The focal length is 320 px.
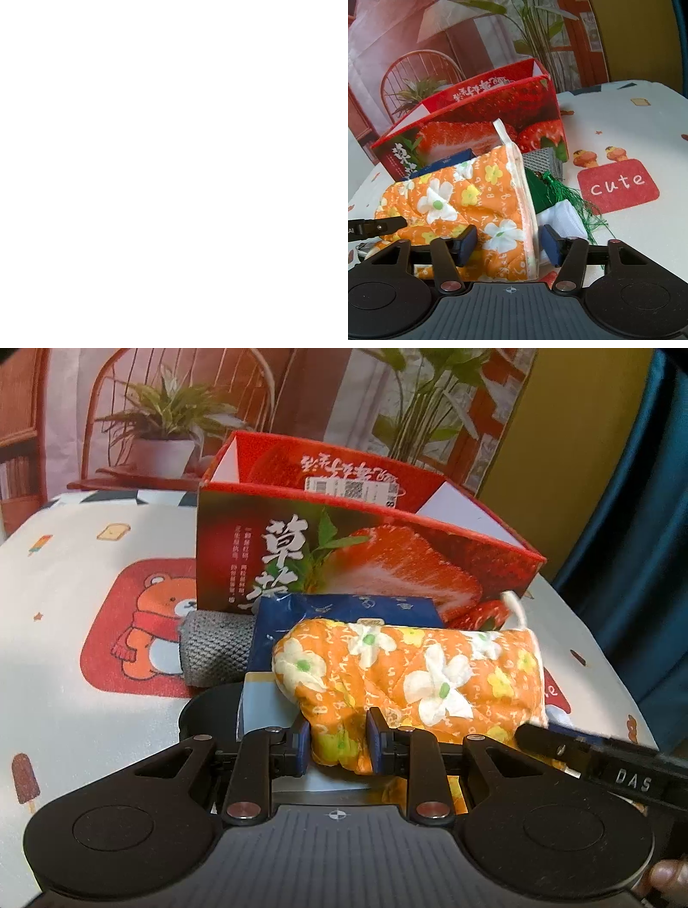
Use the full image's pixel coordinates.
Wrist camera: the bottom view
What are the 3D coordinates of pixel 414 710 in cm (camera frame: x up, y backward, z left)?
(-3.7, -15.9, -3.9)

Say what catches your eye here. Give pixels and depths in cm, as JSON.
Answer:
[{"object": "red strawberry box", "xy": [344, 554], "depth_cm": 21.9}, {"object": "grey knit cloth", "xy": [215, 650], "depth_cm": 19.5}, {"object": "blue packet", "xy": [344, 610], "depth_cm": 20.9}, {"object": "orange flowered oven mitt", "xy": [409, 675], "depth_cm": 16.5}]

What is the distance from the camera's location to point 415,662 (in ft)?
0.556

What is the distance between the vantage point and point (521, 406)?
1.649ft

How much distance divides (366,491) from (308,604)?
26.4 cm

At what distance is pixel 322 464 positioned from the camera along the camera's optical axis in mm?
364

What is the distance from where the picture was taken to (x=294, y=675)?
5.65 inches

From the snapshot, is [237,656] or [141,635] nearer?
[237,656]

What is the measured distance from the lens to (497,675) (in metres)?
0.175

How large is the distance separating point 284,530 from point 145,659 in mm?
142

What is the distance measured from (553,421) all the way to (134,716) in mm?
886

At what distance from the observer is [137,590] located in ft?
0.862

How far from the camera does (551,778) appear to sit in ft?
0.206

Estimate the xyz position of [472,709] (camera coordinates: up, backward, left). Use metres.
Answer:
(-0.039, -0.165, -0.074)

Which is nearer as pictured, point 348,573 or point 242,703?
point 242,703

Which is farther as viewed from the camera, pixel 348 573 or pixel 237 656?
pixel 348 573

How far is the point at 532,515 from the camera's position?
2.098 feet

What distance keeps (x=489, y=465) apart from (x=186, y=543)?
0.673m
